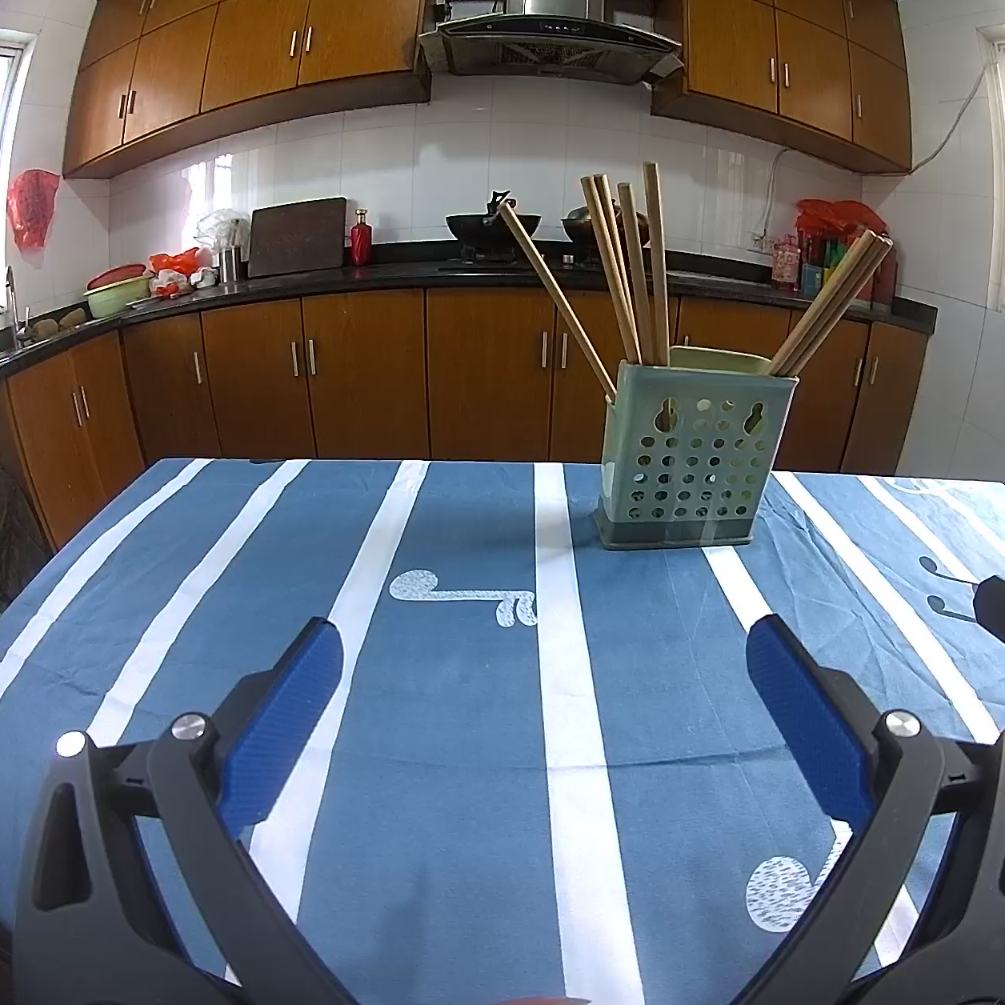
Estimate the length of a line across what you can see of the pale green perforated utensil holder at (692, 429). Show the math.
Physical size: about 15.7 cm
Opposite edges: (684, 546), (707, 349)
Apparent size = sqrt((707 - 684)^2 + (546 - 349)^2) = 198 px
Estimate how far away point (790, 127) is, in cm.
136.6
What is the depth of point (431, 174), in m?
1.608
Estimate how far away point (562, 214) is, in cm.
174.4
